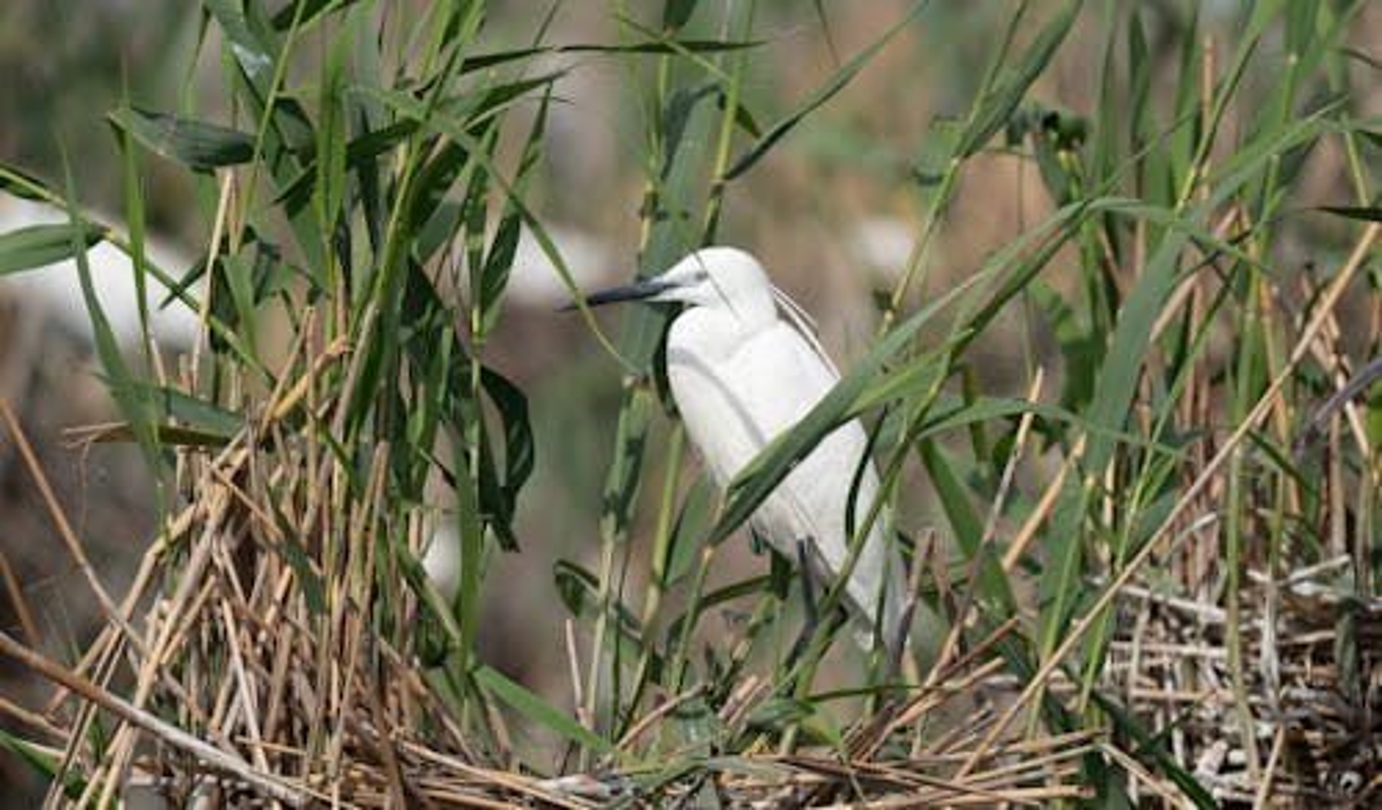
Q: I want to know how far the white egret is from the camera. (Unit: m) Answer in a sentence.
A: The estimated depth of the white egret from the camera is 2.89 m.
